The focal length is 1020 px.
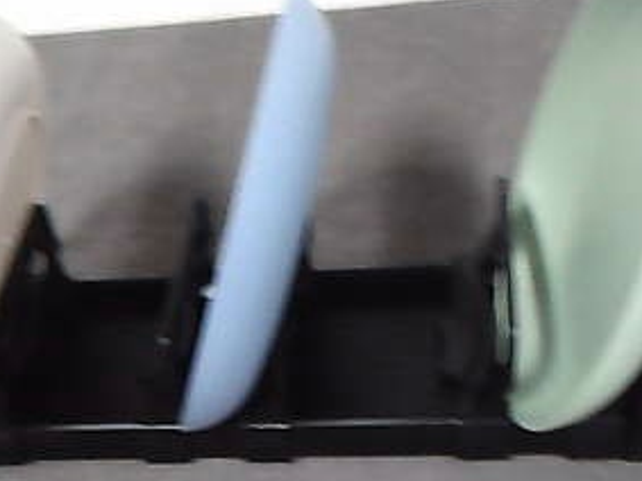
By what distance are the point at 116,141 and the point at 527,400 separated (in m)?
0.357

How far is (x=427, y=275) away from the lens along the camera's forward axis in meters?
0.529

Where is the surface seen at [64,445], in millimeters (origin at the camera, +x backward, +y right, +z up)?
(-481, -123, -98)

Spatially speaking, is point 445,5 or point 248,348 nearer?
point 248,348

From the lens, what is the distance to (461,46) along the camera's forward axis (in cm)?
71.6

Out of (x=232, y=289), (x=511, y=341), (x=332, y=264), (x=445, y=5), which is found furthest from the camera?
(x=445, y=5)

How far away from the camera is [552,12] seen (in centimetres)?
73.3

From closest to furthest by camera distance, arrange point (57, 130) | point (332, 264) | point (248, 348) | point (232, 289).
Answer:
point (232, 289) < point (248, 348) < point (332, 264) < point (57, 130)

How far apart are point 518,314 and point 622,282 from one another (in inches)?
3.56

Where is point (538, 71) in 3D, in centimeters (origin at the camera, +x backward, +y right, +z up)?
(-68.3, 14.1, 10.8)

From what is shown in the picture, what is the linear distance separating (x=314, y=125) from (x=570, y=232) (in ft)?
0.561

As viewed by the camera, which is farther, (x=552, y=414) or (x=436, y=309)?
(x=436, y=309)

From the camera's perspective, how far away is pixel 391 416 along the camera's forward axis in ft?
1.511

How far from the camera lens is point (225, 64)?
73.8 centimetres

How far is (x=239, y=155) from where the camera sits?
0.658 meters

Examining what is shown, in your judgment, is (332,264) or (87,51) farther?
(87,51)

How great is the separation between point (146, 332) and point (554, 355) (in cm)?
21.4

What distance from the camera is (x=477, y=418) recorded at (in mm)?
449

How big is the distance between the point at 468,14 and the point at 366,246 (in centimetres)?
24.3

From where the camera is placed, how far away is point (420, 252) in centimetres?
57.0

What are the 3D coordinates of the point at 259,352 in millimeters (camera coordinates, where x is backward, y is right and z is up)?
(-405, -24, -45)

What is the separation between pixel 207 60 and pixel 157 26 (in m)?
0.072

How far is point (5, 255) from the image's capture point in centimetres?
47.6
